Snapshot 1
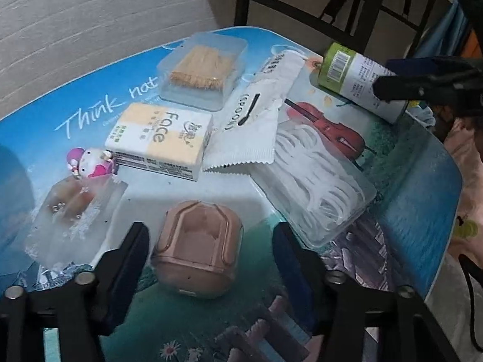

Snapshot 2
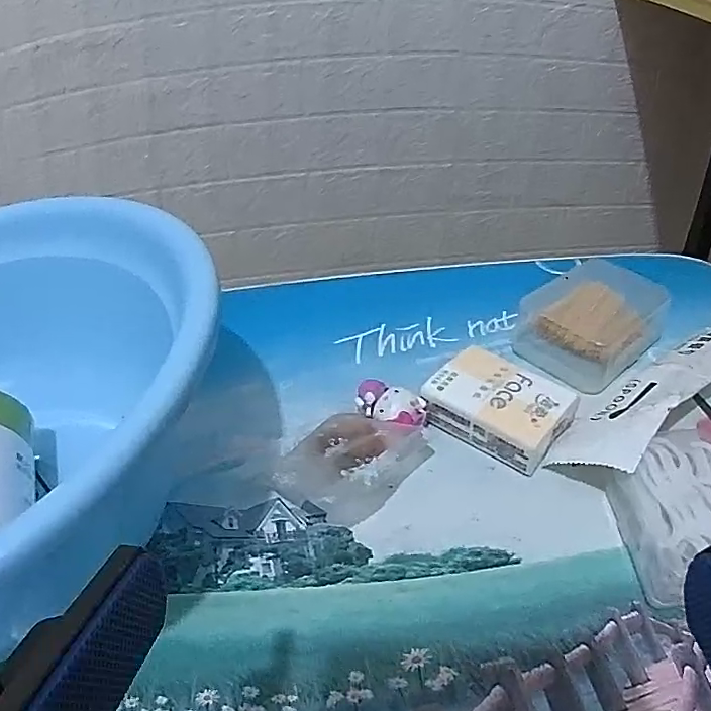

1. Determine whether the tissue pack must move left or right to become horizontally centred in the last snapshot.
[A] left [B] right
[A] left
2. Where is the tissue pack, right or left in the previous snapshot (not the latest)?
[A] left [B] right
[A] left
